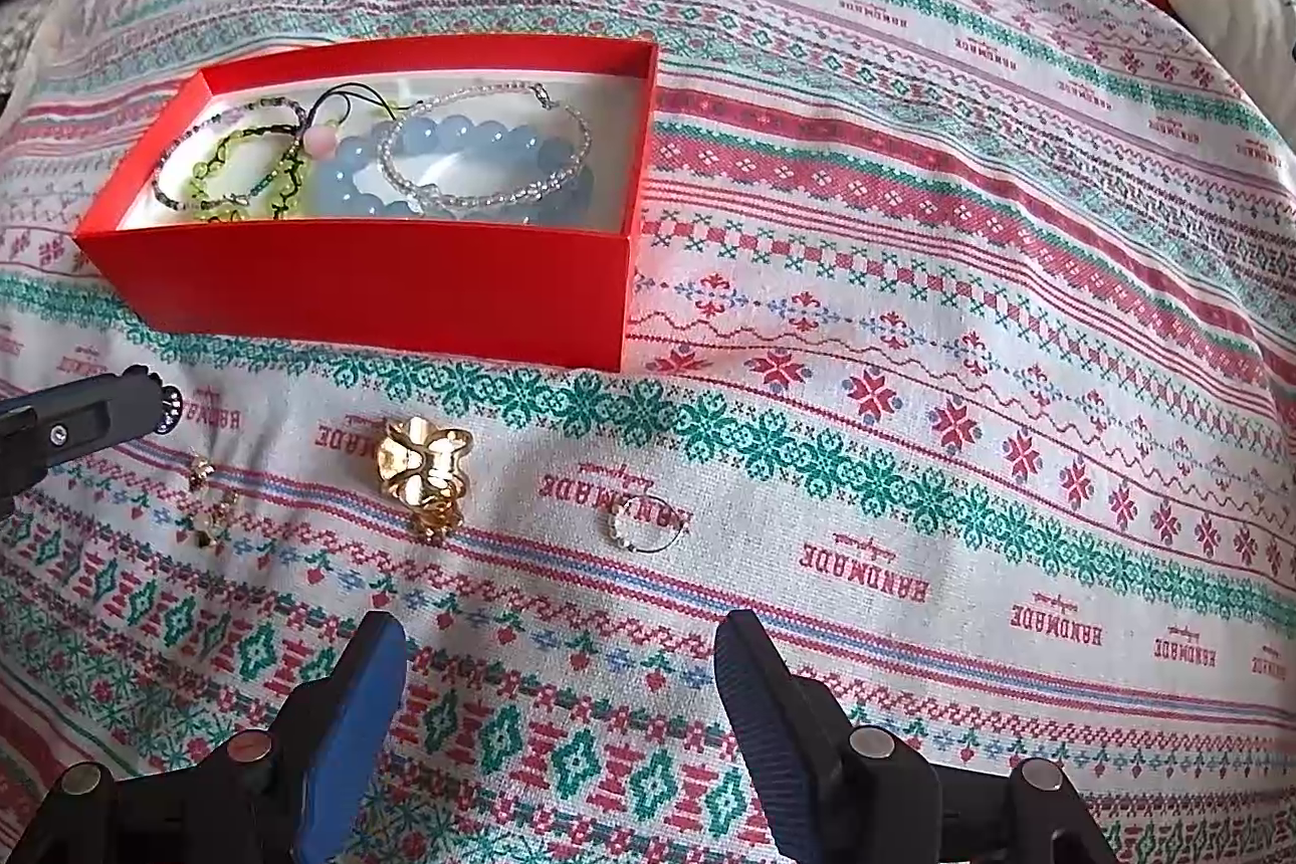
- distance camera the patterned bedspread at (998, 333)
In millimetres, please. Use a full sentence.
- The camera is separated from the patterned bedspread at (998, 333) by 170 millimetres.
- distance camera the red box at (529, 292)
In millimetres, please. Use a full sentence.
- The camera is separated from the red box at (529, 292) by 150 millimetres.
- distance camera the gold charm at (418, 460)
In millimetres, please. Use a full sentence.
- The camera is separated from the gold charm at (418, 460) by 167 millimetres.
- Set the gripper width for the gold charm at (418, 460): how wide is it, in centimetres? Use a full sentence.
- The estimated width of the gold charm at (418, 460) is 2.5 centimetres.
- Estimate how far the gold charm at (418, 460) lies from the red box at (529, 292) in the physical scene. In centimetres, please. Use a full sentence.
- The 3D distance between the red box at (529, 292) and the gold charm at (418, 460) comes to 5.5 centimetres.
